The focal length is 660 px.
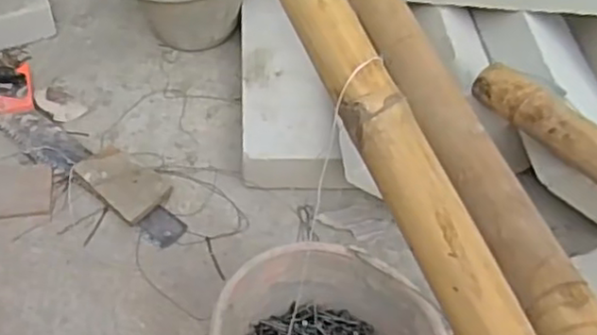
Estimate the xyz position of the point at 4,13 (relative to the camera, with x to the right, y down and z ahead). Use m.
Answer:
(-0.561, -0.294, 1.165)

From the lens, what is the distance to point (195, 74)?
1.205 m

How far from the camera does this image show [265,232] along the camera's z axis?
983 millimetres

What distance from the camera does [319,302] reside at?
0.847 meters

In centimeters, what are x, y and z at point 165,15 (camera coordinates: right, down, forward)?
(-24.6, -27.7, 116.8)

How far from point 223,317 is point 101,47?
71.7cm

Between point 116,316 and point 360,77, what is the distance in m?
0.578

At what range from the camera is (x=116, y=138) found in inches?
43.09

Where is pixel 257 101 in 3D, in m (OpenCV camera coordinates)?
(-0.074, -0.108, 1.076)

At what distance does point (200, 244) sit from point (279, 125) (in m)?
0.228

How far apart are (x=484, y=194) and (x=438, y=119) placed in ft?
0.412

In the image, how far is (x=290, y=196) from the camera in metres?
1.035

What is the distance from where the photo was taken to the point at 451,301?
451 millimetres

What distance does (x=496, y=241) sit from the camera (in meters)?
0.804

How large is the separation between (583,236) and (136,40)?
82.9cm

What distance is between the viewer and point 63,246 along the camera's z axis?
0.944 m

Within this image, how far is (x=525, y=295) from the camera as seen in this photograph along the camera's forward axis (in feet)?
2.526
